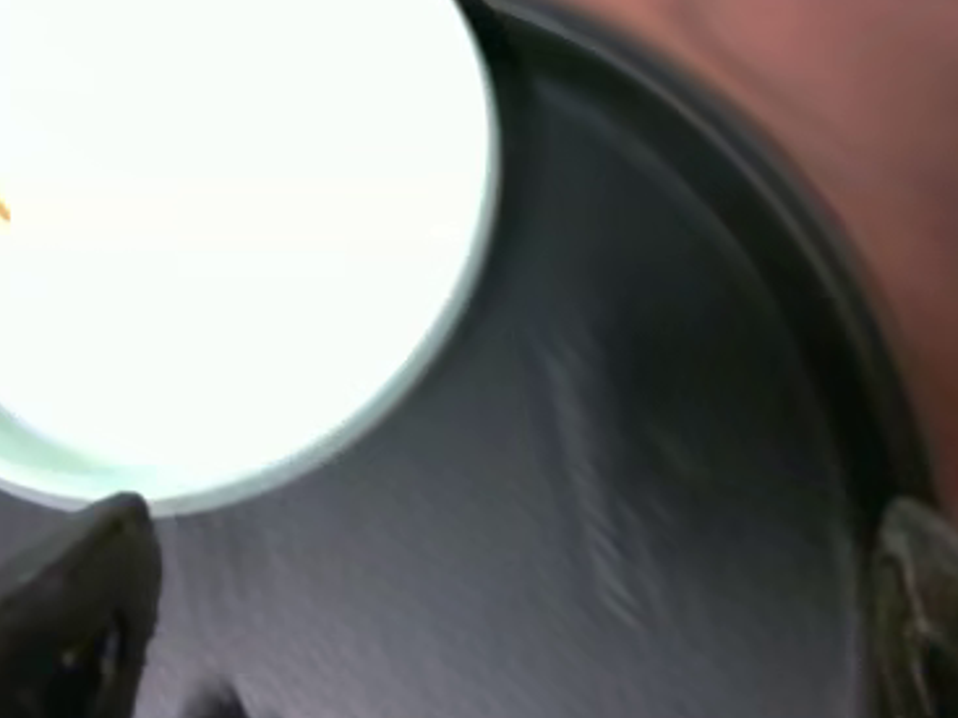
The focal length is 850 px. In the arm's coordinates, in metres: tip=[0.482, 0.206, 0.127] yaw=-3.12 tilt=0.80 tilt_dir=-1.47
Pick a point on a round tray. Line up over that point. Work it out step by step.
Round tray: at (559, 565)
Where the gripper would land: (550, 584)
Error right in the image: about 0.002 m
Error up in the image: about 0.005 m
Image right, in the arm's axes = (cos(yaw), sin(yaw)) = (cos(-3.12), sin(-3.12)) = (-1.000, -0.022)
Image up, in the arm's axes = (-sin(yaw), cos(yaw)) = (0.022, -1.000)
Move = error right * image right + error up * image up = 0.002 * (-1.000, -0.022) + 0.005 * (0.022, -1.000) = (-0.002, -0.005) m
New position = tip + move = (0.482, 0.206) + (-0.002, -0.005) = (0.480, 0.201) m
Length of the move = sqrt((-0.002)^2 + (-0.005)^2) = 0.005 m
Lined up to begin with (within 0.02 m)? 0.005 < 0.02, so yes
